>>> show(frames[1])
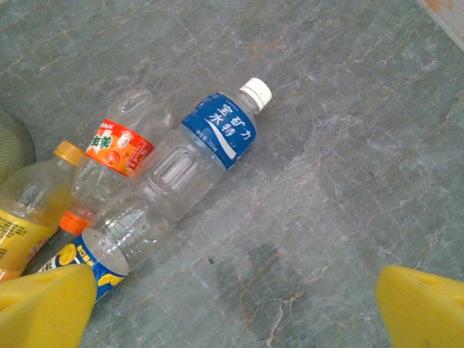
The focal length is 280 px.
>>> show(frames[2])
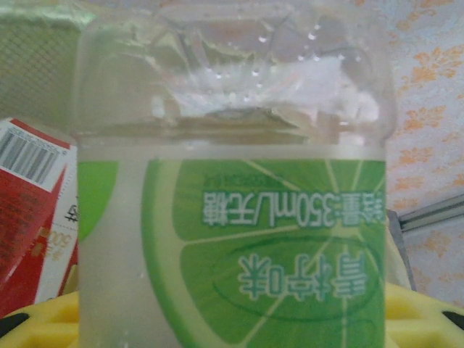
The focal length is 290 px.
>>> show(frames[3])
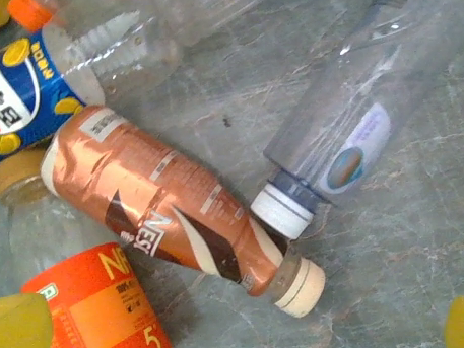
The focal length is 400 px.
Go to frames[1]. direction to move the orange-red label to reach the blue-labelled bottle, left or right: right
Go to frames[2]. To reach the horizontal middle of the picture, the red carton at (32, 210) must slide right.
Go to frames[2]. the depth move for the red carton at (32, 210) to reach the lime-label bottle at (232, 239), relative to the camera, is closer
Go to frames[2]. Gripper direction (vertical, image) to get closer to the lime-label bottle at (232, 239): up.
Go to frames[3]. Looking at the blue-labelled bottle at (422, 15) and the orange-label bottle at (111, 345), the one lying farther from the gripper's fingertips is the blue-labelled bottle.
